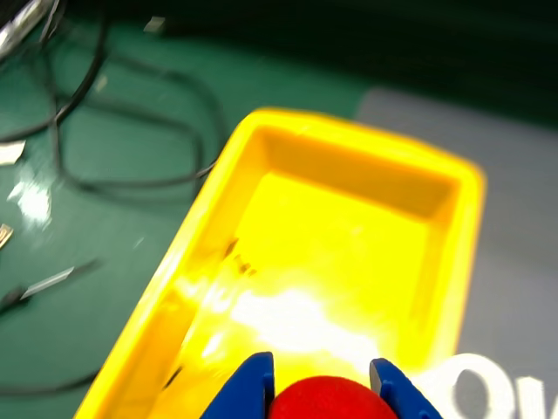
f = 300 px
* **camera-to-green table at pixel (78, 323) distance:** 224 mm.
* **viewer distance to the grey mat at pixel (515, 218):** 207 mm.
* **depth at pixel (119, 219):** 261 mm.
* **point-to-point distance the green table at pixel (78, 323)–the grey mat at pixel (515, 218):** 320 mm.
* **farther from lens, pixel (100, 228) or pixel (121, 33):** Pixel (121, 33).
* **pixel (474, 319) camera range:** 185 mm.
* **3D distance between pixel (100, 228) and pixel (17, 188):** 109 mm.
